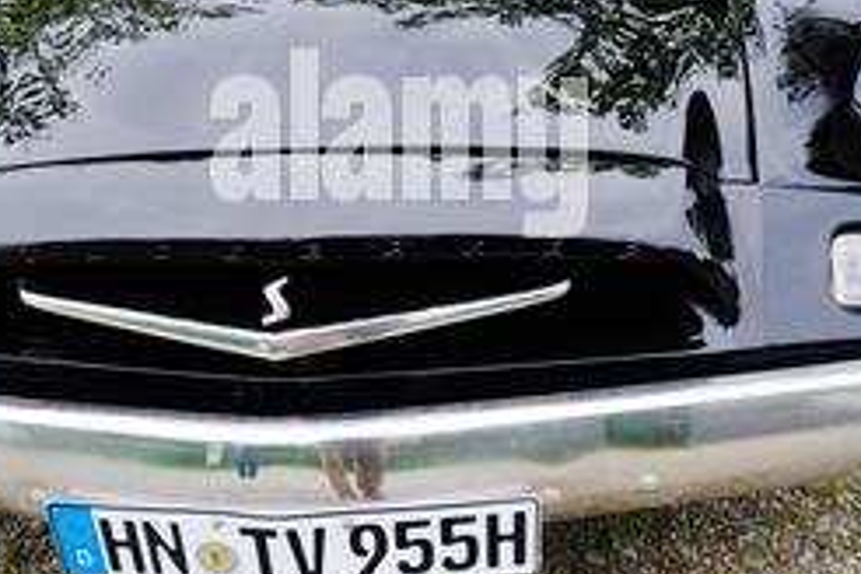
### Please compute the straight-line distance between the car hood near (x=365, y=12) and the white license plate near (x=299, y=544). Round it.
2 feet

